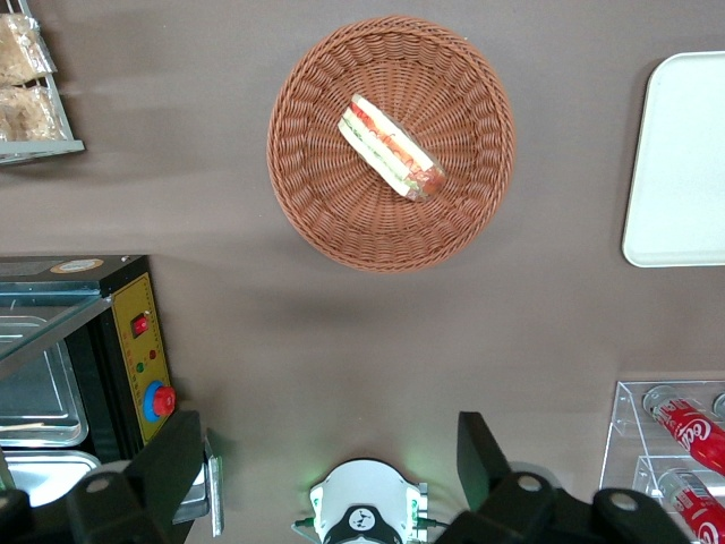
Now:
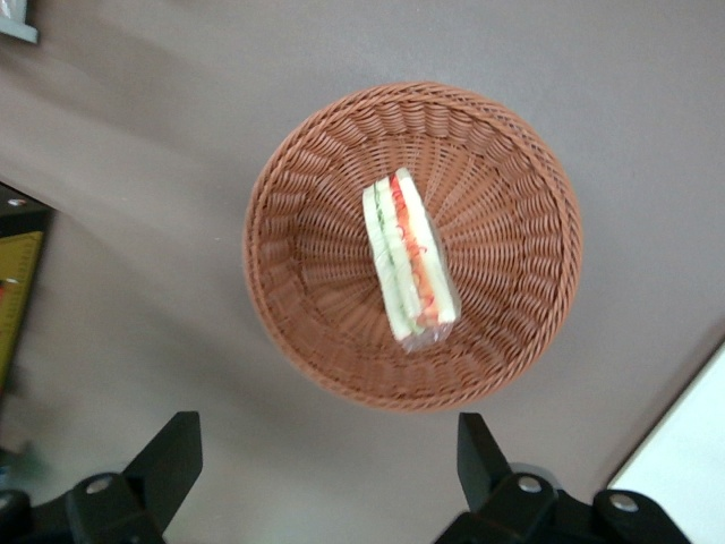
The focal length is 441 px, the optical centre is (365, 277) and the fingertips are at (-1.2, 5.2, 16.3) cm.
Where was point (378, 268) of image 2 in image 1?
[370, 162]
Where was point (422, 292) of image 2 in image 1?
[405, 159]
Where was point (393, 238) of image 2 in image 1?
[370, 140]
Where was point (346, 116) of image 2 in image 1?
[300, 80]
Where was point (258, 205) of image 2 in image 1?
[276, 170]
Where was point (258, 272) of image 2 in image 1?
[299, 216]
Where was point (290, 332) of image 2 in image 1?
[340, 247]
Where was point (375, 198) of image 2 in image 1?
[347, 124]
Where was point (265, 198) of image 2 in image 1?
[278, 164]
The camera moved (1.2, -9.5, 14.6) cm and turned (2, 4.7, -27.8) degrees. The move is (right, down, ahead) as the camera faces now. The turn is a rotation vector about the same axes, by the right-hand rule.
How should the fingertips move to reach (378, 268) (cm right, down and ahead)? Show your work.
Same point in image 1: (370, 162)
Lens distortion: small
Without the rotation = (370, 162) rotated by (-2, -4.7, 27.8) degrees = (384, 185)
Disparity in y = 185 − 268 = -83 px
Pixels from centre = 185 − 277 = -92 px
Depth = (focal length × move down − pixels from centre × move ahead) ÷ disparity = (441 × (-9.5) − (-92) × 14.6) ÷ (-83) = (-4189.5 − (-1343.2)) ÷ (-83) = -2846.3 ÷ (-83) = 34.3 cm
Right of the camera = (x − centre x) × depth ÷ focal length = (378 − 365) × 34.3 ÷ 441 = 1.0 cm
Down from the camera = (y − centre y) × depth ÷ focal length = (268 − 277) × 34.3 ÷ 441 = -0.7 cm
Offset = (right, down, depth) − fingertips = (1.0, -0.7, 34.3) − (-1.2, 5.2, 16.3) = (2.2, -5.9, 18.0) cm
Would the fingertips close on that exact spot? no
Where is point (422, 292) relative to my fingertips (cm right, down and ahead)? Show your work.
Same point in image 1: (405, 159)
Lens distortion: small
Without the rotation = (405, 159) rotated by (-2, -4.7, 27.8) degrees = (416, 199)
Disparity in y = 199 − 292 = -93 px
Pixels from centre = 199 − 277 = -78 px
Depth = (focal length × move down − pixels from centre × move ahead) ÷ disparity = (441 × (-9.5) − (-78) × 14.6) ÷ (-93) = (-4189.5 − (-1138.8)) ÷ (-93) = -3050.7 ÷ (-93) = 32.8 cm
Right of the camera = (x − centre x) × depth ÷ focal length = (422 − 365) × 32.8 ÷ 441 = 4.2 cm
Down from the camera = (y − centre y) × depth ÷ focal length = (292 − 277) × 32.8 ÷ 441 = 1.1 cm
Offset = (right, down, depth) − fingertips = (4.2, 1.1, 32.8) − (-1.2, 5.2, 16.3) = (5.4, -4.1, 16.5) cm
Would the fingertips close on that exact spot? no
